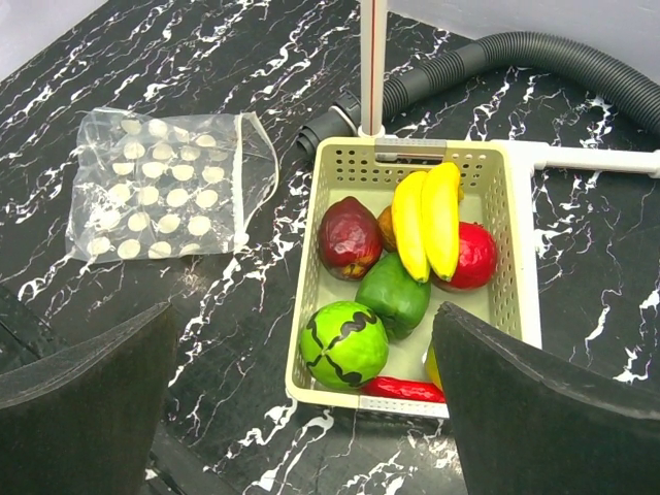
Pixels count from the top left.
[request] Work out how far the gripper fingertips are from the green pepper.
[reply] Something like 0.299 metres.
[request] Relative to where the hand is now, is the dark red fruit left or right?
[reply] My answer: right.
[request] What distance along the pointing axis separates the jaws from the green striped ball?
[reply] The green striped ball: 0.101 metres.
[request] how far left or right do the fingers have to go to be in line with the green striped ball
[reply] From here, 0.038 metres to the right.
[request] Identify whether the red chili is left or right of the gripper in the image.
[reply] Right, no doubt.
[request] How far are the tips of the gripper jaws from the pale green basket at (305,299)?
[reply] It measures 0.301 metres.
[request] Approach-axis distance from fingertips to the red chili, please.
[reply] 0.091 metres from the fingertips.
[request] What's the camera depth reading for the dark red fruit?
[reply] Close to 0.464 metres.
